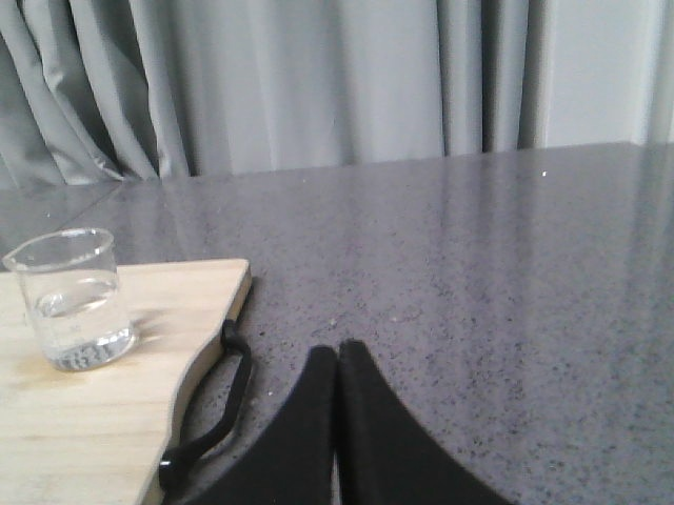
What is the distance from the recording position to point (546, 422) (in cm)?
23.0

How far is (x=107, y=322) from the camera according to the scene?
265mm

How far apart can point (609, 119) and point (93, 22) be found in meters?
0.651

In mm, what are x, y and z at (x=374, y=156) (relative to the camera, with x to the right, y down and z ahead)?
(46, -116, 703)

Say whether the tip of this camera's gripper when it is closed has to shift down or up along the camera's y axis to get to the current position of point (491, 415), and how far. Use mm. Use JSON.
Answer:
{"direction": "down", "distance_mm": 47}

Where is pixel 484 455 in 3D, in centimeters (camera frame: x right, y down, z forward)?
(6.0, 8.9, 21.6)

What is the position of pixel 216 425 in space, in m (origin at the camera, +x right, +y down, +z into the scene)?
(-0.055, 0.081, 0.229)

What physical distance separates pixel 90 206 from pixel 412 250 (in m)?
0.394

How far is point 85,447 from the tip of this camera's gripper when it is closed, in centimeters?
15.1

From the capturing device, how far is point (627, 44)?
645 millimetres

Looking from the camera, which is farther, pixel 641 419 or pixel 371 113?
pixel 371 113

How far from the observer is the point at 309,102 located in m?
0.672

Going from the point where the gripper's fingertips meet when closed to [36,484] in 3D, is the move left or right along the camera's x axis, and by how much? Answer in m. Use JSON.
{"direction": "left", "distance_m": 0.116}

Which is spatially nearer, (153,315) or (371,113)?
(153,315)

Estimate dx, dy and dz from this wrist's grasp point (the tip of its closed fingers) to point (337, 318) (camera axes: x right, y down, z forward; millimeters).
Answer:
(-3, 17, 210)

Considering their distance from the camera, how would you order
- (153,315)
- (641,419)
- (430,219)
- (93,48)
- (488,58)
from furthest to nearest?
(488,58) > (93,48) > (430,219) > (153,315) > (641,419)

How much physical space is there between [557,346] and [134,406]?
0.217 m

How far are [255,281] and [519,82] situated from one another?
0.478 meters

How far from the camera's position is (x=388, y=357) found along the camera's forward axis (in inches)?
11.22

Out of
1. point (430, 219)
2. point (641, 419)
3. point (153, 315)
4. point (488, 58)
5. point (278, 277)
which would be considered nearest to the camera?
point (641, 419)

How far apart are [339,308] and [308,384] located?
0.246m

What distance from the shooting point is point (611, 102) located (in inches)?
26.45

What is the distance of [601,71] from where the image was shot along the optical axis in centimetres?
65.7

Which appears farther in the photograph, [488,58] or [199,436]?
[488,58]

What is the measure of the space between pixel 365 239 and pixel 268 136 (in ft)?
1.007

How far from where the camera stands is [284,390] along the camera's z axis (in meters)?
0.265

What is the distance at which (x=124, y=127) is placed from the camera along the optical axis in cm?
66.0
